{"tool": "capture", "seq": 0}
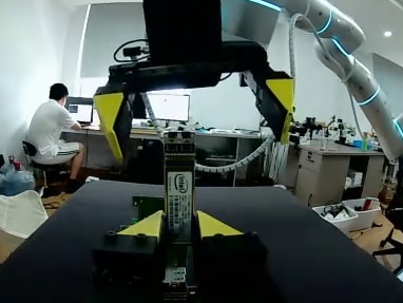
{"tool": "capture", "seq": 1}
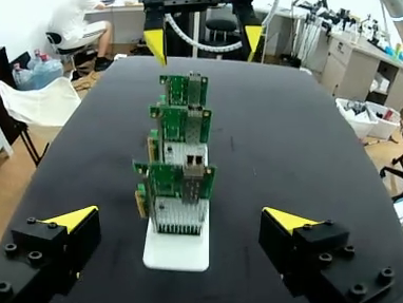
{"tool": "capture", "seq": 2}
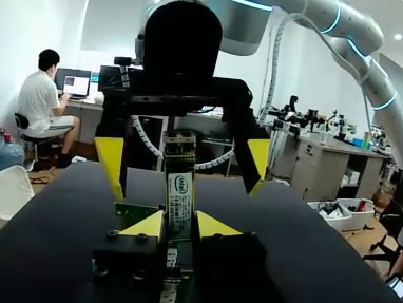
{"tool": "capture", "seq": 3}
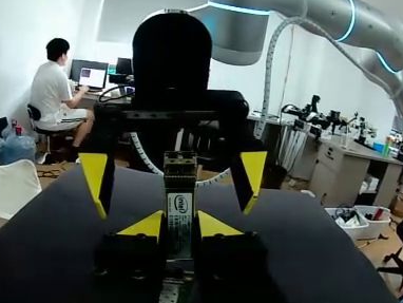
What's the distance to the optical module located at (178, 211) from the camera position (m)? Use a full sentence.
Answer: The camera is 0.11 metres from the optical module located at (178, 211).
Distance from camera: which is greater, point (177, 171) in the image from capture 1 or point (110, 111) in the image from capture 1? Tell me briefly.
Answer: Looks like point (110, 111) in the image from capture 1.
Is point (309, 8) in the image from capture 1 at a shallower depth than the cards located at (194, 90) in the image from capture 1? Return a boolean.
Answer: False
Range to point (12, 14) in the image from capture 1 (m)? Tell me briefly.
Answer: Depth: 1.28 metres.
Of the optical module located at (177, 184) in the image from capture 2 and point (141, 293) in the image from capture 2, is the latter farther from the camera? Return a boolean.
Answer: False
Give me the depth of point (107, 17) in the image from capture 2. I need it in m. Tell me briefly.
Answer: The depth is 2.46 metres.
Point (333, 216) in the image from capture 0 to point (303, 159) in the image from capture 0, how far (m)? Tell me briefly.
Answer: 0.66 metres
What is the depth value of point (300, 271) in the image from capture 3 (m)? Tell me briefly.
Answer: Looks like 0.31 metres.
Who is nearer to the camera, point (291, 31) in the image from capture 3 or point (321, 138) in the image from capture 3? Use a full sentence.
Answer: It looks like point (321, 138) in the image from capture 3 is nearer.
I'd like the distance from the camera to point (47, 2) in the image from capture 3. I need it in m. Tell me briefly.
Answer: I'd say 1.69 metres.
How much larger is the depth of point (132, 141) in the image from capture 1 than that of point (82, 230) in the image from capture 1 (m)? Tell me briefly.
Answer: Close to 0.31 metres.
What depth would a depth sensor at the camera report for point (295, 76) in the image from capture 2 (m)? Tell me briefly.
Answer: 2.86 metres.
